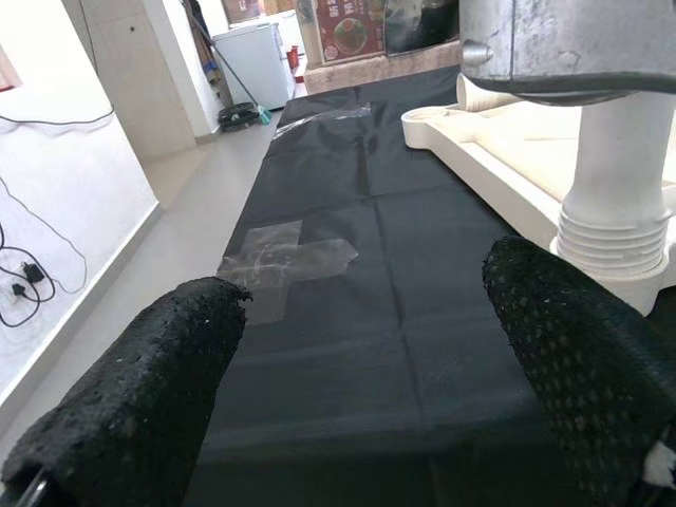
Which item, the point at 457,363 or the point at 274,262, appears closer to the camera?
the point at 457,363

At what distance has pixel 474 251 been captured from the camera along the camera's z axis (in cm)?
33.0

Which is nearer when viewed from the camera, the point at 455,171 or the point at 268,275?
the point at 268,275

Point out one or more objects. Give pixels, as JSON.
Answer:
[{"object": "small white fridge", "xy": [254, 63]}]

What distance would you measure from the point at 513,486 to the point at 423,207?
0.818 ft

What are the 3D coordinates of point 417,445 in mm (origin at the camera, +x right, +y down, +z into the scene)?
(41, 99, 222)

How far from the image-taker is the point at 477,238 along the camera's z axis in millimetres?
343

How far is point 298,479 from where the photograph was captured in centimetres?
23.0

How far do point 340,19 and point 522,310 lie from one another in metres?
1.180

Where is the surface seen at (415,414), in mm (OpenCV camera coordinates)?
(41, 86, 229)

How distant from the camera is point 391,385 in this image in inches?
9.72

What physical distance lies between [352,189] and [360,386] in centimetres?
26.4

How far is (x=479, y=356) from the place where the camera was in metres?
0.248

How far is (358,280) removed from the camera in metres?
0.334

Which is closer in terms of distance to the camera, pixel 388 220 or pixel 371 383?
pixel 371 383

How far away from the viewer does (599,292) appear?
7.3 cm

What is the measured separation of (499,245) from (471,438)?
0.507 feet

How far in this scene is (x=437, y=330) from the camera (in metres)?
0.272
